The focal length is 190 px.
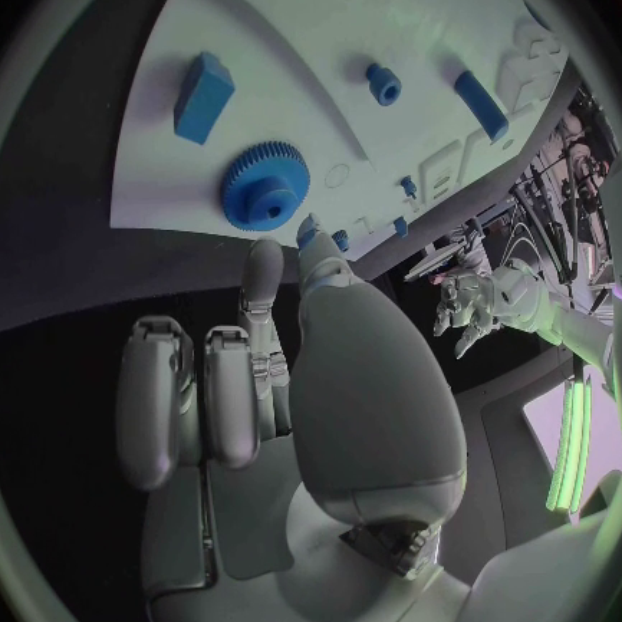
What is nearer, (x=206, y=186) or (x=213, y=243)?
(x=206, y=186)

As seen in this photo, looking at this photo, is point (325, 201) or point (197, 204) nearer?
point (197, 204)

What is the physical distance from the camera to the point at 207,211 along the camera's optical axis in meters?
0.118

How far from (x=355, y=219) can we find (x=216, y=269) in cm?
16.9

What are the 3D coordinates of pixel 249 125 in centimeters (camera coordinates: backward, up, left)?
(-8.0, 7.7, 3.1)

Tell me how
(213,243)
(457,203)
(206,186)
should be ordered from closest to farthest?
(206,186)
(213,243)
(457,203)

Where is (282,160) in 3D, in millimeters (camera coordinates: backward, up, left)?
(-97, 69, 16)

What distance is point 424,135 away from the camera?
4.63 inches

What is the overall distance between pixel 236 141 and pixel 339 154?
75 millimetres

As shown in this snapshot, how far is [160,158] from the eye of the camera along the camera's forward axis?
0.223ft

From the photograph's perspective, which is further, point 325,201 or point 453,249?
point 453,249

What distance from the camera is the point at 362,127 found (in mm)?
92

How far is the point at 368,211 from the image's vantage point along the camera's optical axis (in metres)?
0.225

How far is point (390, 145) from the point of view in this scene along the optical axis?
0.384 ft

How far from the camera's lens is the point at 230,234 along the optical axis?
154mm

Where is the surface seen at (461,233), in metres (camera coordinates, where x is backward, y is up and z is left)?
(-1.312, 0.536, -1.276)

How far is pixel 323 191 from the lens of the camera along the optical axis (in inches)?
6.21

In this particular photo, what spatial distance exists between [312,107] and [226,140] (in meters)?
0.048

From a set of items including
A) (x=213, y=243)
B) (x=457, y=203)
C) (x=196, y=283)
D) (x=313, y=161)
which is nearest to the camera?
(x=313, y=161)

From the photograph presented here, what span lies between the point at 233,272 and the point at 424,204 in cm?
29.4

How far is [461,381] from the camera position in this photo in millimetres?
2287

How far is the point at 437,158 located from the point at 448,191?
0.399 ft

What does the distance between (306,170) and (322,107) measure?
0.034 m
